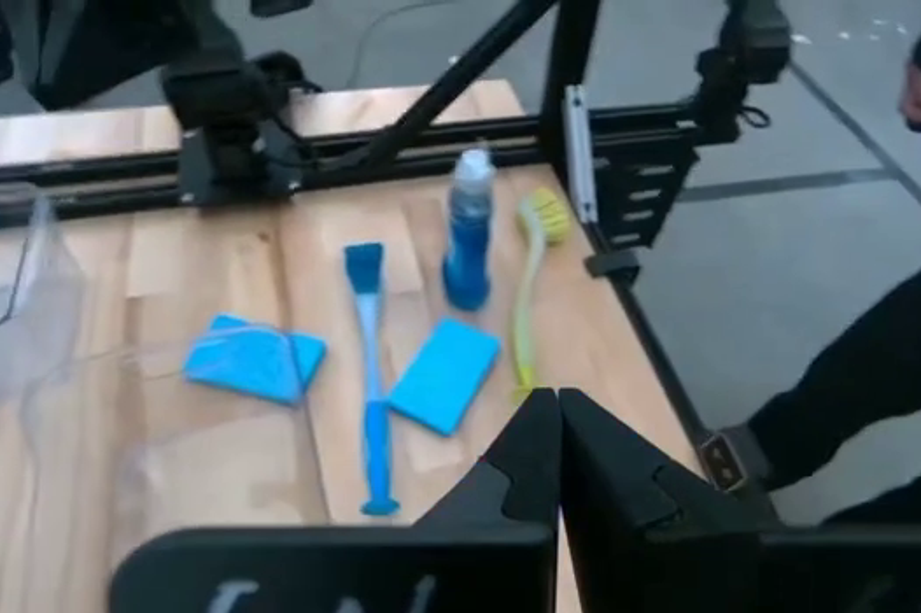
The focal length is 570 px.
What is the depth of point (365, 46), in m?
2.373
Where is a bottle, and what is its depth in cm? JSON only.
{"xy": [471, 191], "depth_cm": 46.5}
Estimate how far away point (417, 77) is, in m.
2.279
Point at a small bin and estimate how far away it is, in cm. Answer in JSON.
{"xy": [167, 452], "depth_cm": 45.4}
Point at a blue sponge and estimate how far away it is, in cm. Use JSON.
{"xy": [237, 359], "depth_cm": 49.5}
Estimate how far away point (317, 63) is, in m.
2.267
